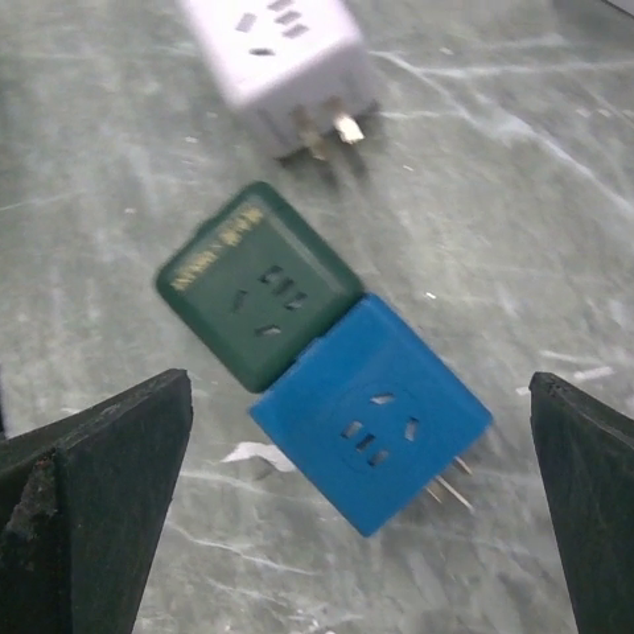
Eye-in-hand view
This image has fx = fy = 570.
[request] With the blue cube located at 371,416 as the goal, is the required motion of the dark green cube located at 259,287 to the left or to the right in the image?
[reply] Right.
[request] In screen terms, is the blue cube located at 371,416 up or down from the dark green cube located at 259,287?
[reply] Down.
